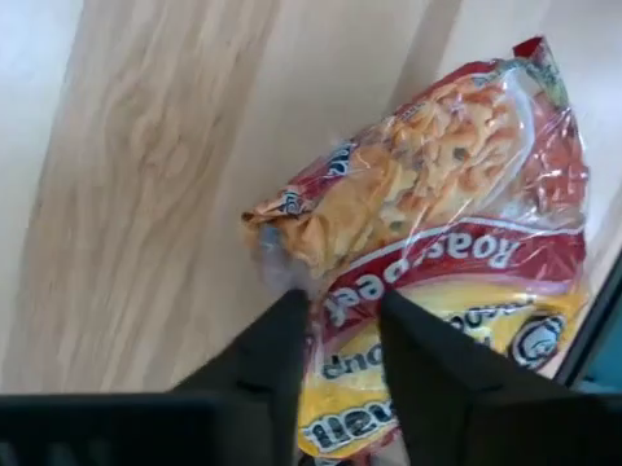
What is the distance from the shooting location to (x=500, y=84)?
106 millimetres

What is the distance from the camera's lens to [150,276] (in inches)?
5.12

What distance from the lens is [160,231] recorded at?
127mm

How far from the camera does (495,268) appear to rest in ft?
0.353

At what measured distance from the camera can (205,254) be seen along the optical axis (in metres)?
0.135

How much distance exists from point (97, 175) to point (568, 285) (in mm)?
132

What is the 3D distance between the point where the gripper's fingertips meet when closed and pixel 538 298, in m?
0.053

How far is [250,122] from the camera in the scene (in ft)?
0.417

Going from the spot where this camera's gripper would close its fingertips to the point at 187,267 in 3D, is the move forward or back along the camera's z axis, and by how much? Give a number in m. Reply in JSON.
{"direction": "forward", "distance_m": 0.024}

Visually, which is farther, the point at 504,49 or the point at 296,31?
the point at 504,49

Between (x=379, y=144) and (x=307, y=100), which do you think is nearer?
(x=379, y=144)

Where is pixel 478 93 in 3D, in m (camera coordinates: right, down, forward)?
(0.042, -0.035, 0.105)

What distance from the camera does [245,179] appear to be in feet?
0.432

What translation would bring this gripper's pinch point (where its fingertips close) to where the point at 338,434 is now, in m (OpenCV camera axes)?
(0.000, 0.033, 0.001)

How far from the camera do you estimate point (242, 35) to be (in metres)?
0.119

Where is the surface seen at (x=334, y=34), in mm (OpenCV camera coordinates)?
(7, -60, 128)

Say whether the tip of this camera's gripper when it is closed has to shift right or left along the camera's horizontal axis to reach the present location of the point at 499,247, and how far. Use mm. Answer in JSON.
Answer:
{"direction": "right", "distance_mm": 40}

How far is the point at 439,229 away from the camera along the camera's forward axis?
10.3 cm

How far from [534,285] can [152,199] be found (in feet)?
0.358

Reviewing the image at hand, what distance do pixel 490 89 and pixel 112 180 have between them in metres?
0.104

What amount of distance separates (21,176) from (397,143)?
0.099 m

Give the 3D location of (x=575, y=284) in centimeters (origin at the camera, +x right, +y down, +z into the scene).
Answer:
(7.2, 1.4, 11.4)

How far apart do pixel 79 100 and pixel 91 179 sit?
0.021 metres

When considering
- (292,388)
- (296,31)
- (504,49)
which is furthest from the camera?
(504,49)

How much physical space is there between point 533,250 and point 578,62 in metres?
0.101

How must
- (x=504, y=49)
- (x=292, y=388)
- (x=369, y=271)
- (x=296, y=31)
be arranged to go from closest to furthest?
1. (x=292, y=388)
2. (x=369, y=271)
3. (x=296, y=31)
4. (x=504, y=49)

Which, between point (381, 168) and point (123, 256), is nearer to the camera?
point (381, 168)
